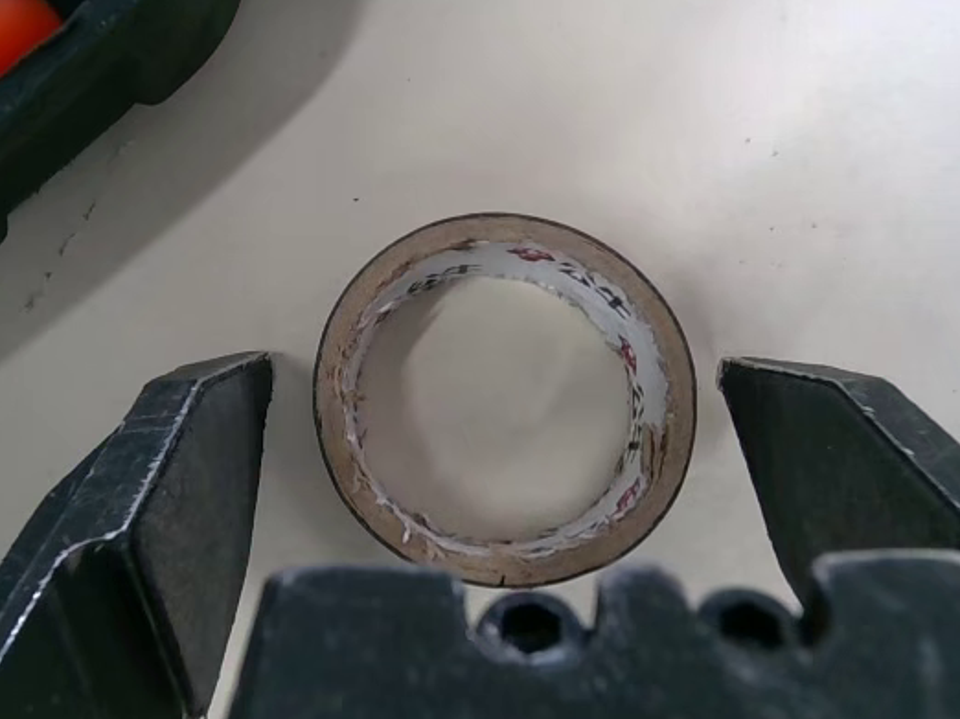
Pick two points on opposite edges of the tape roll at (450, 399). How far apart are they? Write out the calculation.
Real size ≈ 5.3 cm
Opposite edges: (315, 399), (694, 399)
Size in pixels = 694 - 315 = 379 px
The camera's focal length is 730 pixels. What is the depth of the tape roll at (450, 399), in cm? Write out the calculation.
Distance from the camera = focal length · real size / size in pixels = 730 · 5.3 / 379 = 10.2 cm
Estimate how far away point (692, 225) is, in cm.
11.3
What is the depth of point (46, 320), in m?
0.115
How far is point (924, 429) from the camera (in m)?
0.070
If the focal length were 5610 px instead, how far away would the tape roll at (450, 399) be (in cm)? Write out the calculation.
Distance from the camera = focal length · real size / size in pixels = 5610 · 5.3 / 379 = 78.5 cm
